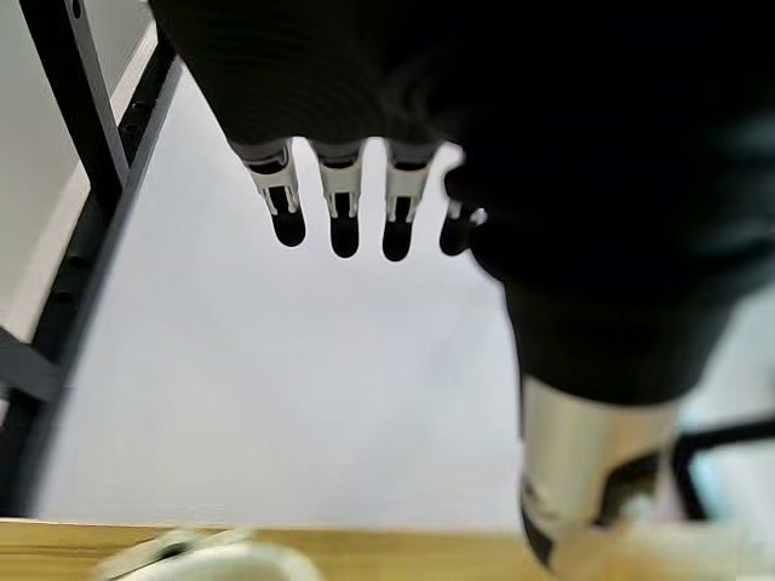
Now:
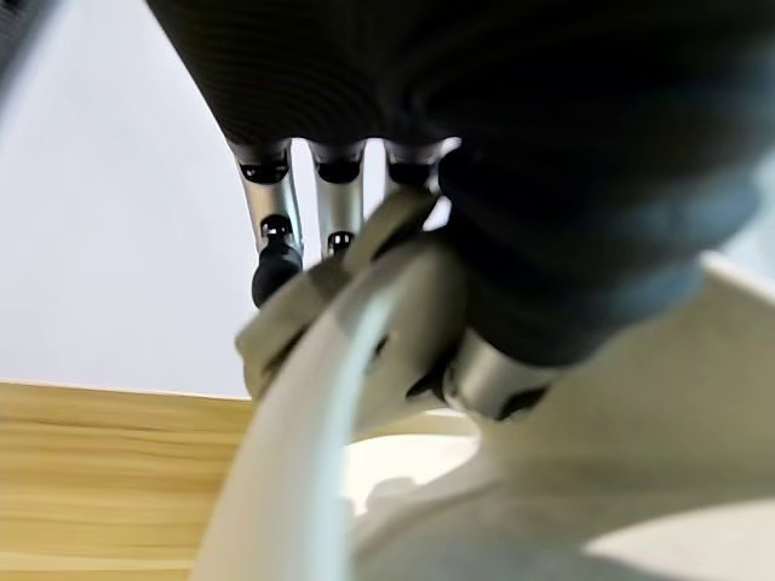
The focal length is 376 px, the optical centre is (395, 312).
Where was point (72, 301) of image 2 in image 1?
[169, 449]
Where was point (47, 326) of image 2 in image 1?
[153, 471]
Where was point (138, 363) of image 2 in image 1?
[218, 499]
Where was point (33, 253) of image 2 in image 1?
[139, 410]
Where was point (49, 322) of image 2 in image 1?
[153, 468]
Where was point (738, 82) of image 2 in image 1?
on the gripper
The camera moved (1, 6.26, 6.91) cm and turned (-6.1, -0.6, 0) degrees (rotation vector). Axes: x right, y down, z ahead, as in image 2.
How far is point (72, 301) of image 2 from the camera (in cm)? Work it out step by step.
Same point in image 1: (169, 449)
Lens distortion: small
Without the rotation = (169, 449) rotated by (6.1, 0.6, 0) degrees = (181, 405)
Shift in x = 181 − 72 = 109 px
Pixels from centre = 181 − 395 = -214 px
Depth = (focal length × move right − pixels from centre × move ahead) ÷ shift = (376 × 1 − (-214) × 6.91) ÷ 109 = (376 − (-1478.74)) ÷ 109 = 1854.74 ÷ 109 = 17.0 cm
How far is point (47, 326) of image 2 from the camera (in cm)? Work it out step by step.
Same point in image 1: (153, 471)
Lens distortion: small
Without the rotation = (153, 471) rotated by (6.1, 0.6, 0) degrees = (167, 425)
Shift in x = 167 − 47 = 120 px
Pixels from centre = 167 − 395 = -228 px
Depth = (focal length × move right − pixels from centre × move ahead) ÷ shift = (376 × 1 − (-228) × 6.91) ÷ 120 = (376 − (-1575.48)) ÷ 120 = 1951.48 ÷ 120 = 16.3 cm
